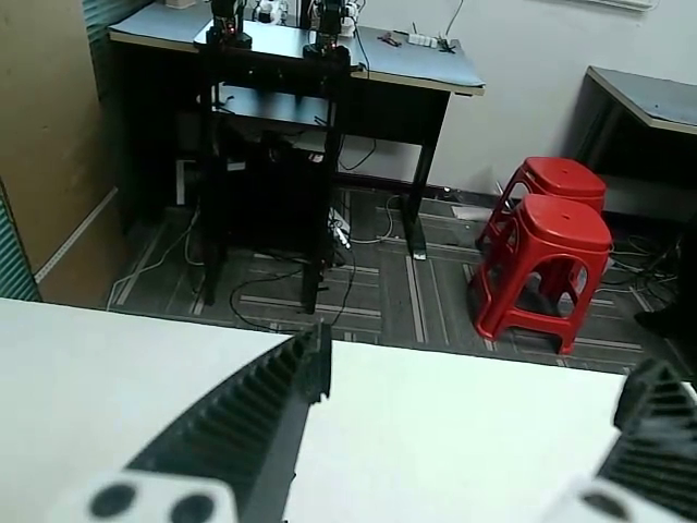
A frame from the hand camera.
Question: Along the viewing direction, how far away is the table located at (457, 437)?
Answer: 51.2 centimetres.

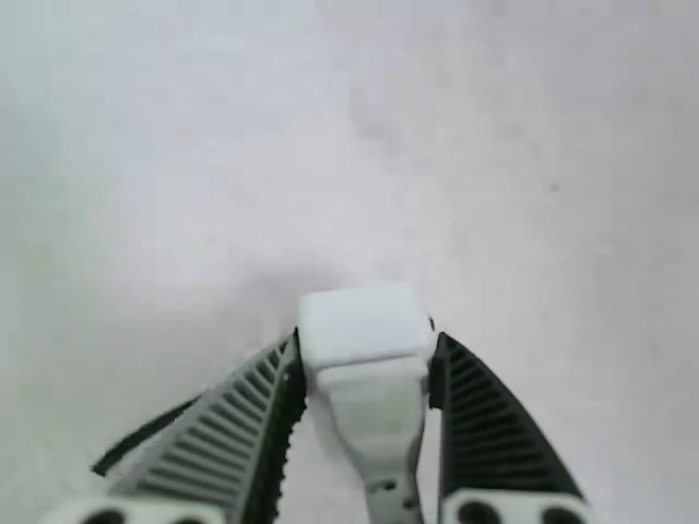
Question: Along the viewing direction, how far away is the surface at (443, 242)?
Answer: 15.5 centimetres.

